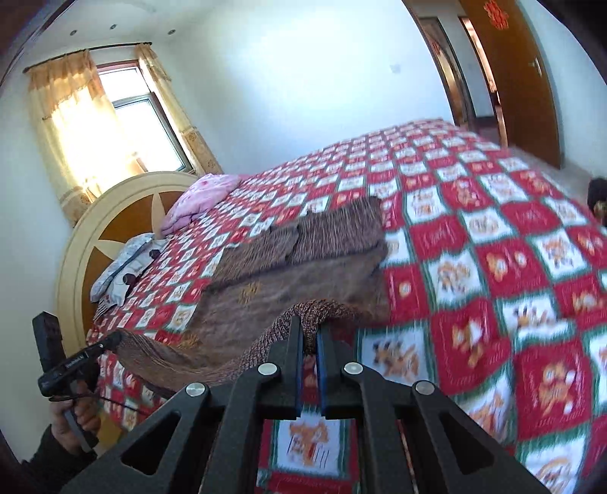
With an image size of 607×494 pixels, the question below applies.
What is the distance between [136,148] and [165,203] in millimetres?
541

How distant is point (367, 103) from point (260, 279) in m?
2.174

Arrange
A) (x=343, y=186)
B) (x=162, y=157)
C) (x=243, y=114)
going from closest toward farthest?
(x=343, y=186)
(x=162, y=157)
(x=243, y=114)

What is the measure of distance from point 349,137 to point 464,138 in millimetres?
1655

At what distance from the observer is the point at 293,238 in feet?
1.639

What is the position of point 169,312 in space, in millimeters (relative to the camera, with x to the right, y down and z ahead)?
(-345, 128, 510)

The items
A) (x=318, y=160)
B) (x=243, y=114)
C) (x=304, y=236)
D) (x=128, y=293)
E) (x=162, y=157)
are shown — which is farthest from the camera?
(x=243, y=114)

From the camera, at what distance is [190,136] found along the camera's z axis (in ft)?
5.643

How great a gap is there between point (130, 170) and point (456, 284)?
1.943 m

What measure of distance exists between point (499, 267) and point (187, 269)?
787mm

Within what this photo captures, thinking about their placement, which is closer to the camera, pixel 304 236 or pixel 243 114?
pixel 304 236

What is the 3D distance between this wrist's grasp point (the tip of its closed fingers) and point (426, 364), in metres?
0.152

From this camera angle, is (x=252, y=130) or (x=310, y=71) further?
(x=252, y=130)

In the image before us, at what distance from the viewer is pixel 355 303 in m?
0.292

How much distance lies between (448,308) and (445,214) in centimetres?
20.2

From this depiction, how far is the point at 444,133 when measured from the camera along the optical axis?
711mm

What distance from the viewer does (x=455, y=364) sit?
17.9 centimetres

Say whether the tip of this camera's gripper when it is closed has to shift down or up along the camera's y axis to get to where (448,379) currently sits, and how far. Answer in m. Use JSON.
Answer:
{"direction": "down", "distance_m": 0.076}

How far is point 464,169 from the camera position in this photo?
44.0 cm

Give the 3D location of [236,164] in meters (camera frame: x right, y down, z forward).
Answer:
(-0.793, -1.116, 2.430)

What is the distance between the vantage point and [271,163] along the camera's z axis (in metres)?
2.367

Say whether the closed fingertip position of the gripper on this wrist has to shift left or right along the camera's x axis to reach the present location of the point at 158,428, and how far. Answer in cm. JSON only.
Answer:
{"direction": "left", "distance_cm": 4.8}

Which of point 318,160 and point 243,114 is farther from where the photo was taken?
point 243,114

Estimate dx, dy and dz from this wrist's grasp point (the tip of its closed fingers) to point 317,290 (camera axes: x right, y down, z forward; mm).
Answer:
(17, 7, 217)

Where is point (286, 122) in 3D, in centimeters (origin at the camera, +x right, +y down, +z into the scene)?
(-19.8, -141.5, 206.8)

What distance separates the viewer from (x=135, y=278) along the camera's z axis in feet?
2.955

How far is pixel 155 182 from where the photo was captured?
4.679 feet
